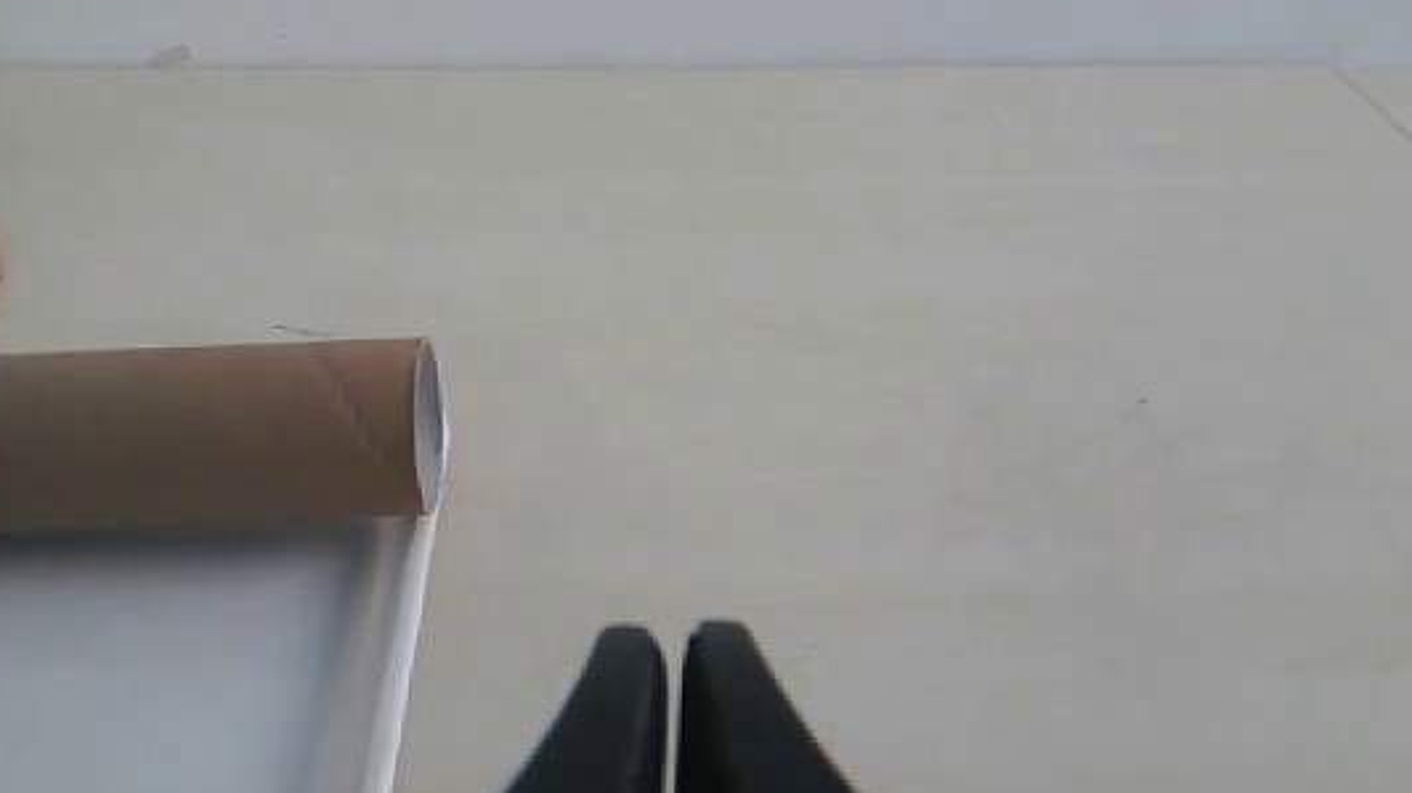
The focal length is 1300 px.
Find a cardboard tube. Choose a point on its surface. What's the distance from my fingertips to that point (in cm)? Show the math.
Where the fingertips would meet: at (680, 718), depth ≈ 12.0 cm
Cardboard tube: at (232, 436), depth ≈ 34.4 cm
Forward = object depth - fingertip depth = 34.4 - 12.0 = 22.4 cm
Right of the fingertips ≈ -11.9 cm
Down from the fingertips ≈ -1.5 cm
Total distance = √(forward² + right² + down²) = √(22.4² + (-11.9)² + (-1.5)²) = 25.4 cm
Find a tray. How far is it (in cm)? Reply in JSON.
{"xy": [120, 743], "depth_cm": 32.6}
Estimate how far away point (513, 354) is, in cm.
46.2
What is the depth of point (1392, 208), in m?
0.556
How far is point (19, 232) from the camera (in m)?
0.524
